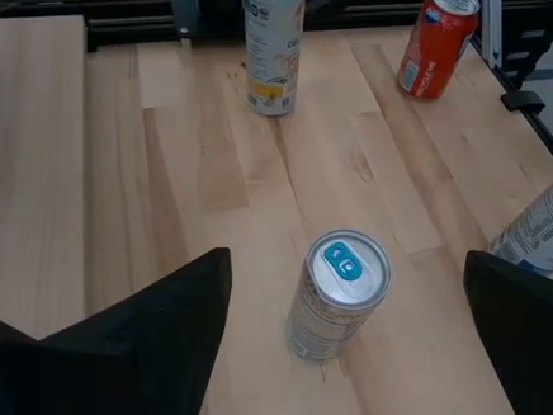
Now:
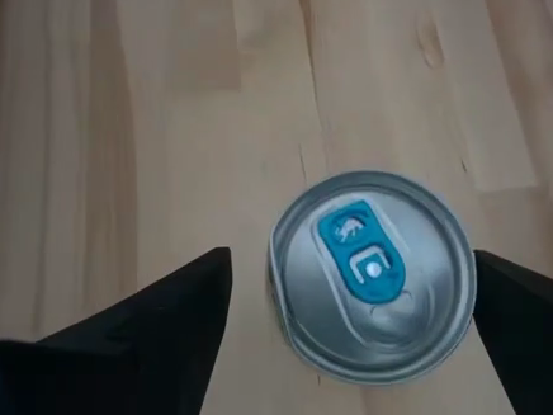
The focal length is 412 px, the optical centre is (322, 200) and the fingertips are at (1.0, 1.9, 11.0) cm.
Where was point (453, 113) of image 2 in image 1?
[384, 207]
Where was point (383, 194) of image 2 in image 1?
[348, 239]
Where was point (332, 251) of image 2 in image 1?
[331, 262]
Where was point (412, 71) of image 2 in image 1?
[354, 185]
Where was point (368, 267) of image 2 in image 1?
[346, 266]
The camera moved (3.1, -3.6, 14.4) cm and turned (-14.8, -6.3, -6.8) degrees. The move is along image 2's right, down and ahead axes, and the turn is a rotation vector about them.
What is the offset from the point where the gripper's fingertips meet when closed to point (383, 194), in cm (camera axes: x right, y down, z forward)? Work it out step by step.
Match in image 1: (348, 239)
Lens distortion: small
Corrected for the turn = (348, 239) rotated by (14.8, 6.3, 6.8) degrees = (396, 137)
Disparity in y = 137 − 194 = -57 px
Pixels from centre = 137 − 200 = -63 px
Depth = (focal length × move down − pixels from centre × move ahead) / disparity = (412 × (-3.6) − (-63) × 14.4) / (-57) = (-1483.2 − (-907.2)) / (-57) = -576 / (-57) = 10.1 cm
Right of the camera = (x − centre x) × depth / focal length = (383 − 322) × 10.1 / 412 = 1.5 cm
Down from the camera = (y − centre y) × depth / focal length = (194 − 200) × 10.1 / 412 = -0.1 cm
Offset = (right, down, depth) − fingertips = (1.5, -0.1, 10.1) − (1.0, 1.9, 11.0) = (0.5, -2.0, -0.9) cm
If I closed now, would that point be between the fingertips? no
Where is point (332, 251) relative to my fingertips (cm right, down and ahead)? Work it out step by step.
Match in image 1: (331, 262)
Lens distortion: small
Corrected for the turn = (331, 262) rotated by (14.8, 6.3, 6.8) degrees = (375, 158)
Disparity in y = 158 − 251 = -93 px
Pixels from centre = 158 − 200 = -42 px
Depth = (focal length × move down − pixels from centre × move ahead) / disparity = (412 × (-3.6) − (-42) × 14.4) / (-93) = (-1483.2 − (-604.8)) / (-93) = -878.4 / (-93) = 9.4 cm
Right of the camera = (x − centre x) × depth / focal length = (332 − 322) × 9.4 / 412 = 0.2 cm
Down from the camera = (y − centre y) × depth / focal length = (251 − 200) × 9.4 / 412 = 1.2 cm
Offset = (right, down, depth) − fingertips = (0.2, 1.2, 9.4) − (1.0, 1.9, 11.0) = (-0.8, -0.7, -1.6) cm
If I closed now, would that point be between the fingertips? maybe
